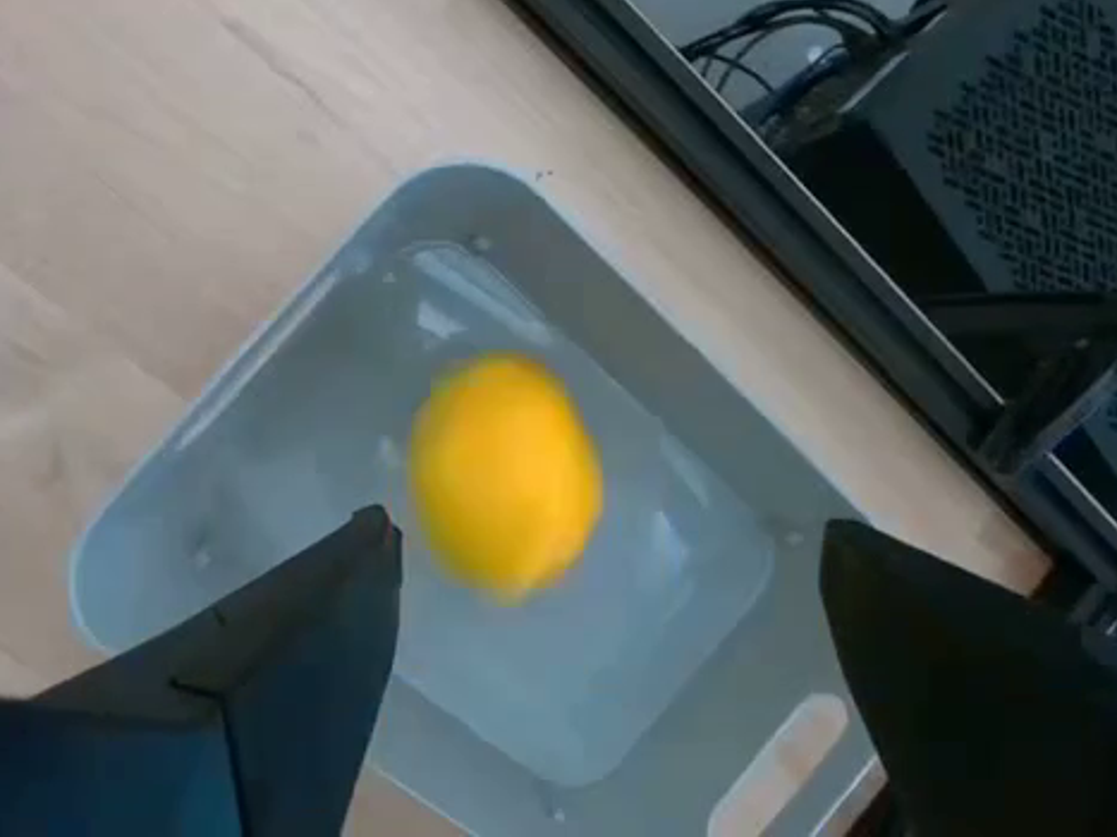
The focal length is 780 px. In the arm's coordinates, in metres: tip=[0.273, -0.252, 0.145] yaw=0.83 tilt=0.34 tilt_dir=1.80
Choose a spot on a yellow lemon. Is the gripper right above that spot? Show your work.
Yellow lemon: pixel (508, 477)
Where the gripper would land: (517, 449)
Gap right in the picture ≈ -0.002 m
Gap up in the picture ≈ -0.007 m
Picture right, in the arm's axes = (cos(yaw), sin(yaw)) = (cos(0.83), sin(0.83)) = (0.675, 0.738)
Picture up, in the arm's axes = (-sin(yaw), cos(yaw)) = (-0.738, 0.675)
Move = gap right · picture right + gap up · picture up = -0.002 · (0.675, 0.738) + (-0.007) · (-0.738, 0.675) = (0.004, -0.006) m
Goal = tip + move = (0.273, -0.252) + (0.004, -0.006) = (0.277, -0.258) m
Distance to move = √(0.004² + (-0.006)²) = 0.007 m
Lined up (within 0.02 m)? 0.007 < 0.02, so yes
